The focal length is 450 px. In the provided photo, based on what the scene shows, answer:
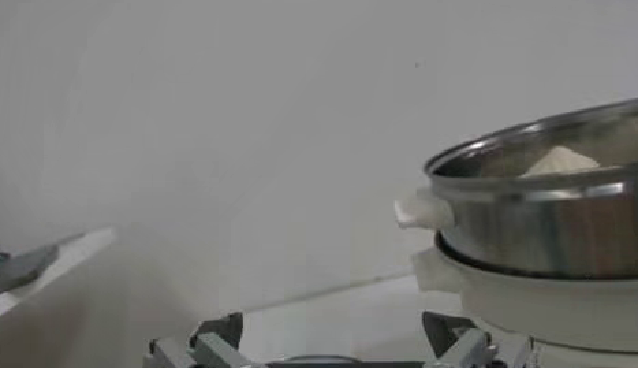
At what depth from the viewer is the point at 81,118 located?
0.734 meters

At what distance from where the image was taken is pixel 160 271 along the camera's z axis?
772mm

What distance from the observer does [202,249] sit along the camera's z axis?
762mm

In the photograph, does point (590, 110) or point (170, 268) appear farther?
point (170, 268)

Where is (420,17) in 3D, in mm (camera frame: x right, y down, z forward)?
(150, -247, 689)

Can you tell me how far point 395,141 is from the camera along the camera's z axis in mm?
722

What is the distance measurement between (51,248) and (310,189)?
0.384m

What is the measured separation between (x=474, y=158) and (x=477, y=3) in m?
0.306

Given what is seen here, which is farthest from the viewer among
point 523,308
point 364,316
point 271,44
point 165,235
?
point 165,235

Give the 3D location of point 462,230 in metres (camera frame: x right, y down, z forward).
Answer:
(0.117, 0.038, 0.366)

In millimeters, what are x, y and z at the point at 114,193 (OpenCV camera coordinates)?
(-348, 17, 752)

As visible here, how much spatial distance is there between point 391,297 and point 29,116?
0.659 meters

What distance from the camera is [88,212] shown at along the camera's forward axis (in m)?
0.759

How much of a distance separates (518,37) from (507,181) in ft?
1.545

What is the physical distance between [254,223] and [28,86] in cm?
43.1

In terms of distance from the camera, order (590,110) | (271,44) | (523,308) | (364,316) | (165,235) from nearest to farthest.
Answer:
1. (523,308)
2. (590,110)
3. (364,316)
4. (271,44)
5. (165,235)

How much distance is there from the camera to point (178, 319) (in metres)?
0.785

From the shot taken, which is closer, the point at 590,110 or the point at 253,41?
the point at 590,110

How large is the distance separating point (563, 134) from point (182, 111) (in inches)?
21.34

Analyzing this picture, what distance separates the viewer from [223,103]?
722 millimetres

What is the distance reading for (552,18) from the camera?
0.682 m

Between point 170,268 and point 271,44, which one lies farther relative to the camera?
point 170,268

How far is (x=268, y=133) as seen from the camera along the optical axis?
28.60 inches
